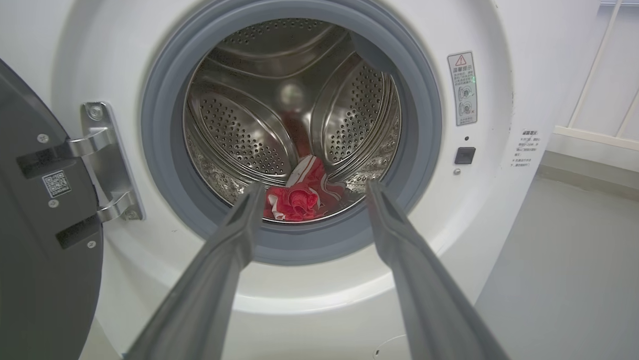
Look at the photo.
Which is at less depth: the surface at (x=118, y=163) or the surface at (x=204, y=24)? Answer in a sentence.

Depth-wise, of the surface at (x=118, y=163) and the surface at (x=204, y=24), the nearer is the surface at (x=204, y=24).

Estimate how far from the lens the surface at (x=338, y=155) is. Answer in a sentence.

The z-distance from the camera to the surface at (x=338, y=155) is 739 millimeters.

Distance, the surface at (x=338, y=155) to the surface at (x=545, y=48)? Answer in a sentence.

The segment joining the surface at (x=338, y=155) and the surface at (x=545, y=48) has a length of 524 millimeters.

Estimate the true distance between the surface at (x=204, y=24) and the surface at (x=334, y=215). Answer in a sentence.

The actual distance between the surface at (x=204, y=24) and the surface at (x=334, y=215) is close to 325 millimeters.

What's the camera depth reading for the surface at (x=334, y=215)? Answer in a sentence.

Relative to the camera, the surface at (x=334, y=215) sits at a depth of 448 millimeters.

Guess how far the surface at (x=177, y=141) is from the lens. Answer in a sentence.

The camera is separated from the surface at (x=177, y=141) by 309 millimeters.

